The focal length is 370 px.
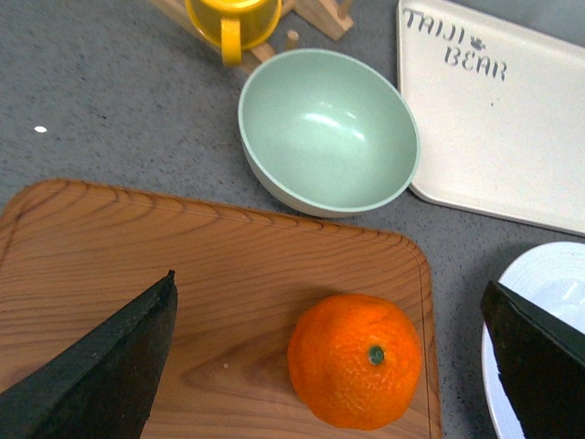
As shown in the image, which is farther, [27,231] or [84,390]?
[27,231]

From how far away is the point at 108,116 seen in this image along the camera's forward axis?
0.279m

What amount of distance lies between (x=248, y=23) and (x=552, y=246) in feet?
0.985

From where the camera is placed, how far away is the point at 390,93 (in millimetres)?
291

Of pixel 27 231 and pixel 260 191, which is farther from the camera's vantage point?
pixel 260 191

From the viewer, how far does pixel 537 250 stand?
29.8 centimetres

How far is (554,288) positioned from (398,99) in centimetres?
20.3

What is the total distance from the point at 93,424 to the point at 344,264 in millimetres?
219

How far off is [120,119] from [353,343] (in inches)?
9.36

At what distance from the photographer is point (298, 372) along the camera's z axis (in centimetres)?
19.9

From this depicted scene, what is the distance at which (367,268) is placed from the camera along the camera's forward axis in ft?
0.907

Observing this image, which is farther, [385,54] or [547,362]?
[385,54]

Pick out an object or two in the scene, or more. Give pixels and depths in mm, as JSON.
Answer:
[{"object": "orange", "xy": [355, 360], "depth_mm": 179}]

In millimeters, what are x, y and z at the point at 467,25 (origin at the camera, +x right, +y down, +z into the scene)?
(219, -249, 451)

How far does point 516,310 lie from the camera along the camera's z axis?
0.279ft

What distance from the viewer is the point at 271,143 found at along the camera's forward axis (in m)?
0.291

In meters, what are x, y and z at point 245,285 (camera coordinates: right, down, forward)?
(-0.032, 0.041, 0.248)

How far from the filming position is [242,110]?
0.245 metres
